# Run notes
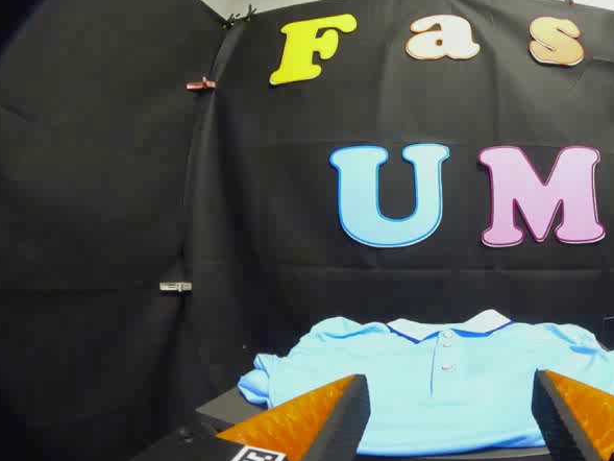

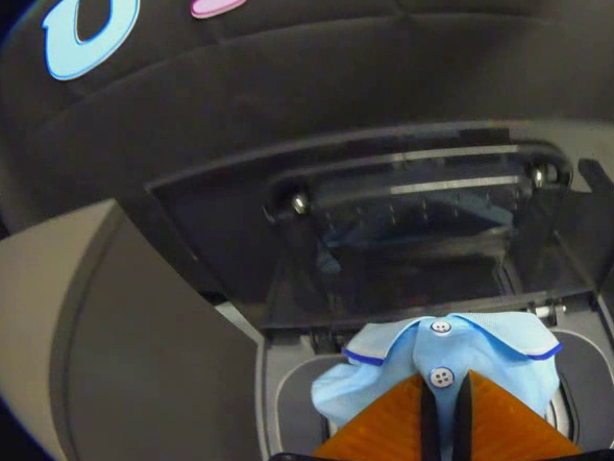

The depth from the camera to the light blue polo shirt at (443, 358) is 5.0 inches.
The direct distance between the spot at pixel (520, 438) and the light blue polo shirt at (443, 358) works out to 2.4 inches.
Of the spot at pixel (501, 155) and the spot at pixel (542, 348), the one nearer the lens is the spot at pixel (542, 348).
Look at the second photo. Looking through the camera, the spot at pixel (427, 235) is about 8.7 inches away.
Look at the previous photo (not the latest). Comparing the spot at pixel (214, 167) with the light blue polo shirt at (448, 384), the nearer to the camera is the light blue polo shirt at (448, 384).
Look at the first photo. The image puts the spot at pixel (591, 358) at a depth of 7.9 inches.
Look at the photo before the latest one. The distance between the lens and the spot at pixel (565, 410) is 3.0 inches.
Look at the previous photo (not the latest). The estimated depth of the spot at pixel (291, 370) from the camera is 12.2 inches.
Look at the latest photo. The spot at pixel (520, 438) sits 2.7 inches from the camera.
